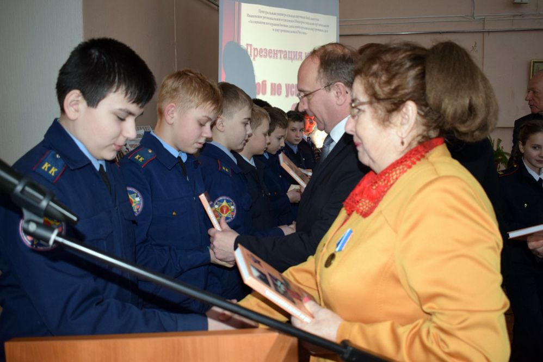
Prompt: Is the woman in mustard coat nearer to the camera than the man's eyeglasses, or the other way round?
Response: The woman in mustard coat

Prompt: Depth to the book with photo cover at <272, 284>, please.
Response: About 141 cm

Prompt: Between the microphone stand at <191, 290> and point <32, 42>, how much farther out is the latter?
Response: About 168 cm

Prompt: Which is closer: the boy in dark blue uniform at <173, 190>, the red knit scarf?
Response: The red knit scarf

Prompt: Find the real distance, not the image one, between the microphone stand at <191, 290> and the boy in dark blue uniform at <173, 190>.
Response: About 101 cm

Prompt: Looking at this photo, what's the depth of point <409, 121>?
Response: About 149 cm

